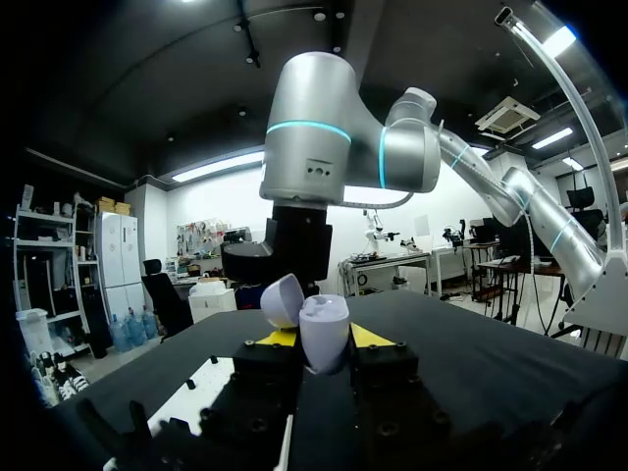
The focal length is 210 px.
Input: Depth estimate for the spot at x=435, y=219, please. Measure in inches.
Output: approximately 125.2 inches
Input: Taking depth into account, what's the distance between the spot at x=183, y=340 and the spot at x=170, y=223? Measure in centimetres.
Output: approximately 389.4 centimetres
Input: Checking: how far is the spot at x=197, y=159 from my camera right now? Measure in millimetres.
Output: approximately 2742 millimetres
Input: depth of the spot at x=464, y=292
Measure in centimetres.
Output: approximately 267.9 centimetres
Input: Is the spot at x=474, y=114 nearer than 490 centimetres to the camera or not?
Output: yes
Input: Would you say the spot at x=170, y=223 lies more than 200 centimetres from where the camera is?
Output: yes
